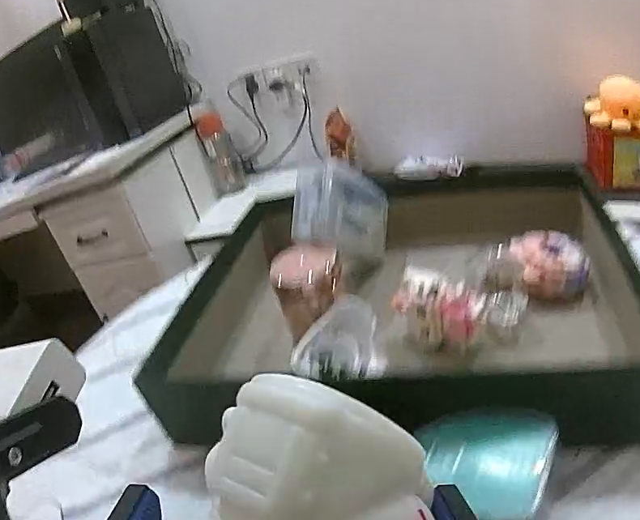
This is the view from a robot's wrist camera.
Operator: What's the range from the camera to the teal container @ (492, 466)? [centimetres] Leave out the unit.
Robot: 18.2
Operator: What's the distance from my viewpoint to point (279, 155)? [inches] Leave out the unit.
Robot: 61.8
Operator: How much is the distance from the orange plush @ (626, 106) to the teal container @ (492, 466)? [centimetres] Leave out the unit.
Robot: 116.5
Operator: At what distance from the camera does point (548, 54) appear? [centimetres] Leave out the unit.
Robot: 119.6
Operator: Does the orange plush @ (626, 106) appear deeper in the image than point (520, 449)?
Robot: Yes
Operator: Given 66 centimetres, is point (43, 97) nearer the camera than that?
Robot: No
